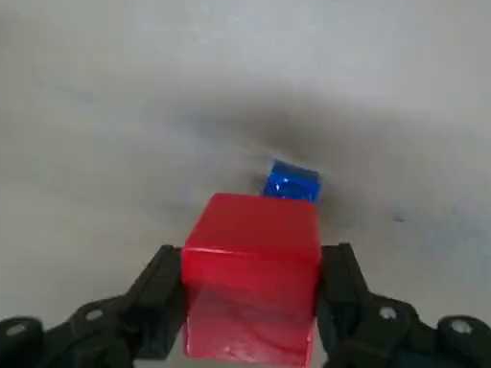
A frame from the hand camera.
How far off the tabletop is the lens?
24.9cm

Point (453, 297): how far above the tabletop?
0.0cm

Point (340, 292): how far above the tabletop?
14.8cm

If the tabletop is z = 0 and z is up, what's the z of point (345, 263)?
13.1cm

